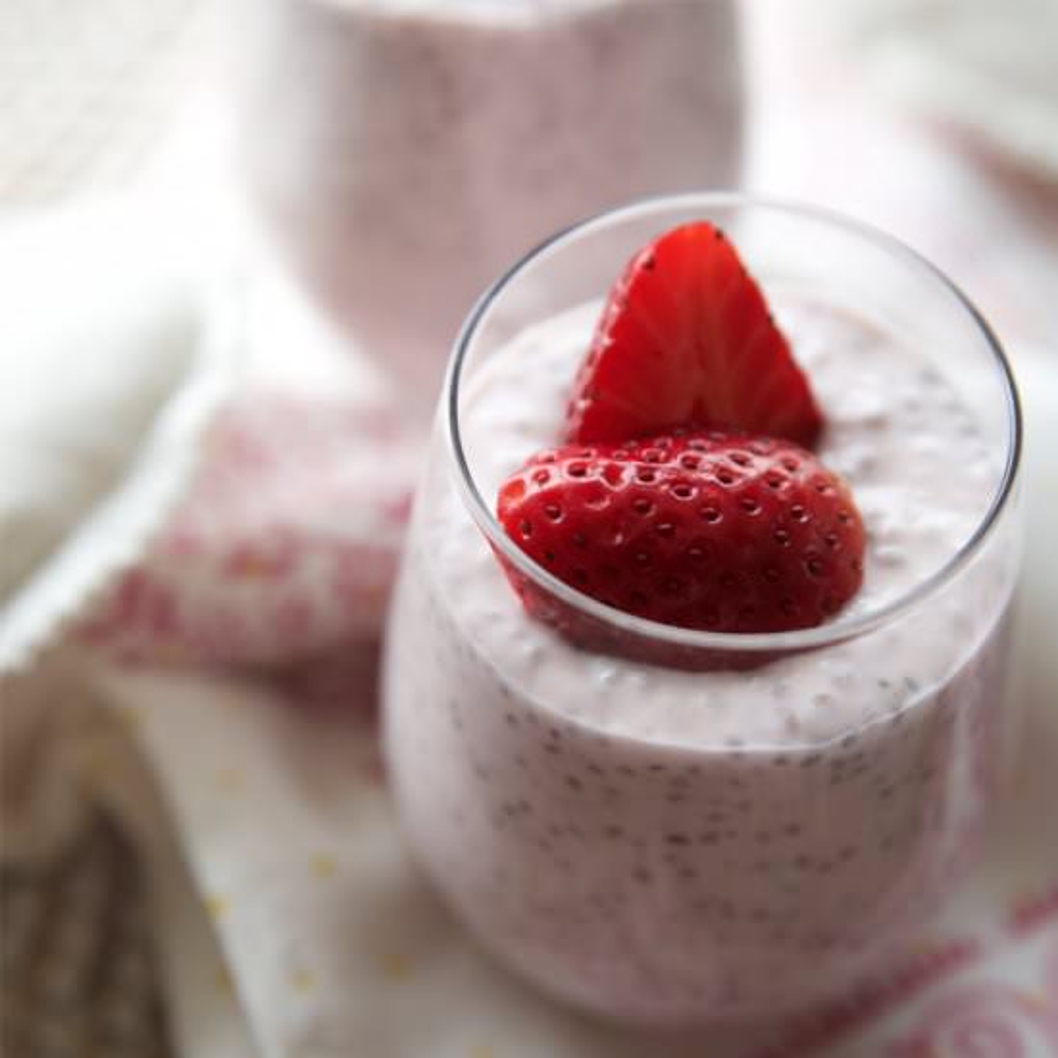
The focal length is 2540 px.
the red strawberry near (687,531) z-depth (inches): 10.7
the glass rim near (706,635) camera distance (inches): 10.3
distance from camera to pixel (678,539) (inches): 10.7
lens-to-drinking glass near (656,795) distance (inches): 11.0
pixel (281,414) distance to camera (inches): 15.6
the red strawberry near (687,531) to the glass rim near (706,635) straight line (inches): 0.6
